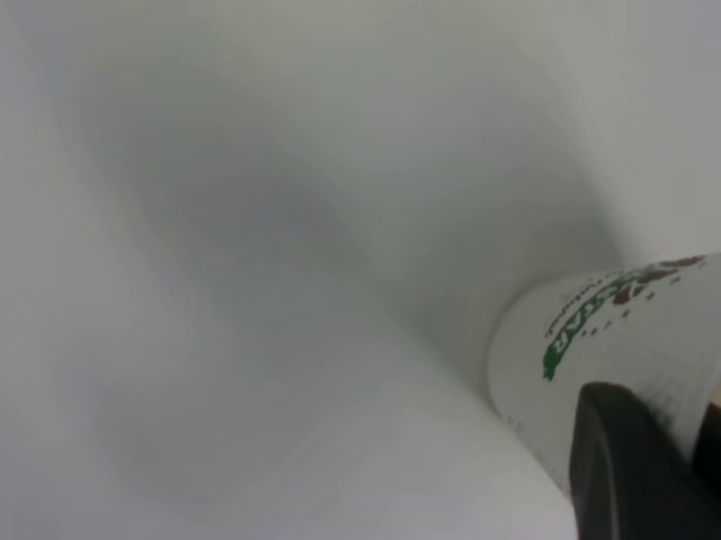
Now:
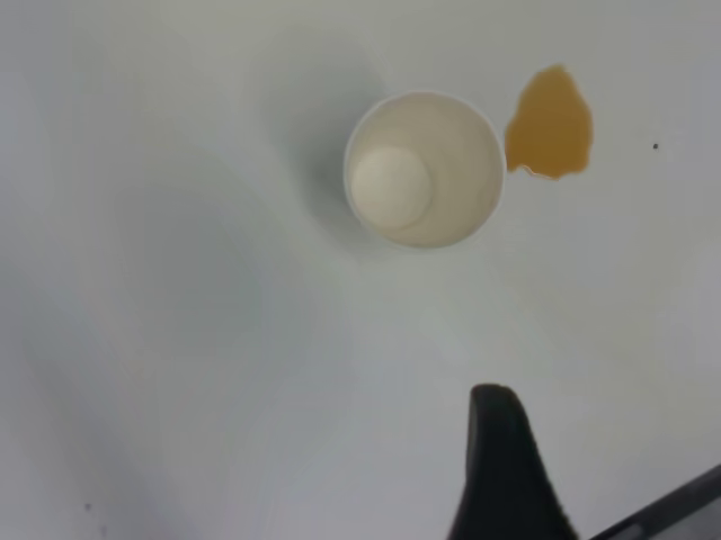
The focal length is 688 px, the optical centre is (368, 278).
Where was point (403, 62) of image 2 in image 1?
[601, 48]
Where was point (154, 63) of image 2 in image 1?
[66, 58]
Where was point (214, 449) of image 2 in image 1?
out of view
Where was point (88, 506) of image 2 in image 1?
out of view
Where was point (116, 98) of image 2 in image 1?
out of view
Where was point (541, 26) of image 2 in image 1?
out of view
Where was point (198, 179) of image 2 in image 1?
[169, 310]
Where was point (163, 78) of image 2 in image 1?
[87, 91]
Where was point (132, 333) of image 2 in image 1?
out of view
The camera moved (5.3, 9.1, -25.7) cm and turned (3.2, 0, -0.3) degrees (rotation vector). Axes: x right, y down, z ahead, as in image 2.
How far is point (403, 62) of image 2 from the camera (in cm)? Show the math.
Match in image 1: (601, 48)
Lens distortion: small
With the camera's turn undone = (601, 48) rotated by (-3.2, 0, 0.3) degrees = (598, 91)
Parallax in x = 598 - 403 = 195 px
Pixels from centre = 598 - 368 = 230 px
Depth = (focal length × move right - pixels from centre × move ahead) / parallax = (688 × 5.3 - 230 × (-25.7)) / 195 = (3646.4 - (-5911)) / 195 = 9557.4 / 195 = 49.0 cm
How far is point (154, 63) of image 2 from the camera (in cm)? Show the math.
Match in image 1: (66, 58)
Lens distortion: small
With the camera's turn undone = (66, 58) rotated by (-3.2, 0, 0.3) degrees = (72, 98)
Parallax in x = 72 - 154 = -82 px
Pixels from centre = 72 - 368 = -296 px
Depth = (focal length × move right - pixels from centre × move ahead) / parallax = (688 × 5.3 - (-296) × (-25.7)) / (-82) = (3646.4 - 7607.2) / (-82) = -3960.8 / (-82) = 48.3 cm
